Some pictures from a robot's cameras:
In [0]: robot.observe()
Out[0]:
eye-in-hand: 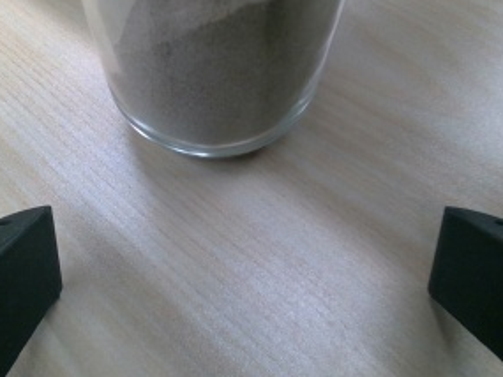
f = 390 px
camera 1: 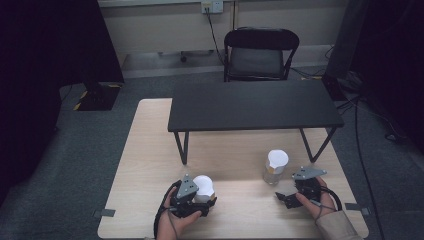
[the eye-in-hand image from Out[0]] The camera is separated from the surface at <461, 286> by eighty-eight millimetres.
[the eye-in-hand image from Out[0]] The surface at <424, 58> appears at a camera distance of one hundred seventy millimetres.
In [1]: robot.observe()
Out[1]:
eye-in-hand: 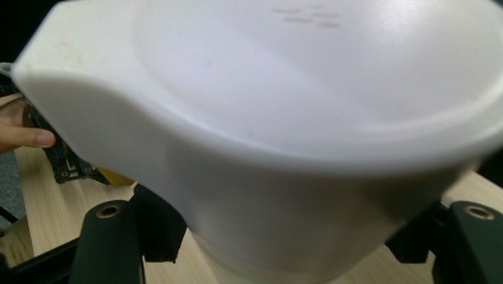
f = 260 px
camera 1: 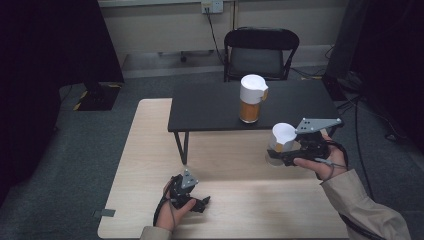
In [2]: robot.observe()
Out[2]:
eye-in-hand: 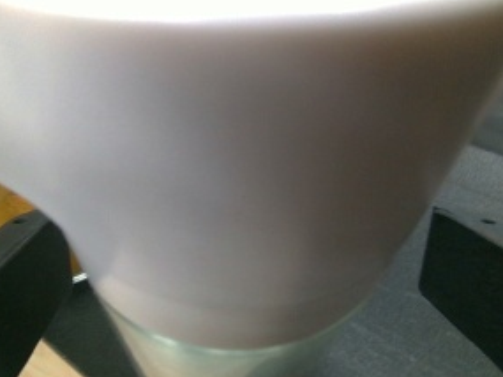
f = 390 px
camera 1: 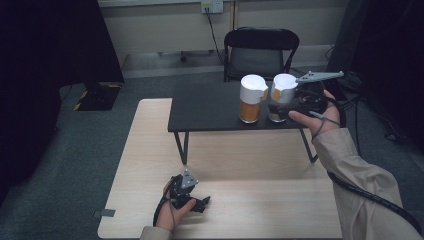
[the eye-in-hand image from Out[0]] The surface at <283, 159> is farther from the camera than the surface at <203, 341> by thirty-one millimetres.
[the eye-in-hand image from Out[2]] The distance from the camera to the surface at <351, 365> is one hundred thirty-five millimetres.
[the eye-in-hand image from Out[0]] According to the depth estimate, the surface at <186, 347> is one hundred seven millimetres from the camera.
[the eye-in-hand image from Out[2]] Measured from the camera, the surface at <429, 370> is one hundred thirty-eight millimetres away.
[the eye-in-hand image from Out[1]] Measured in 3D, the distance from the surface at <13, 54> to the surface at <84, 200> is two hundred sixteen millimetres.
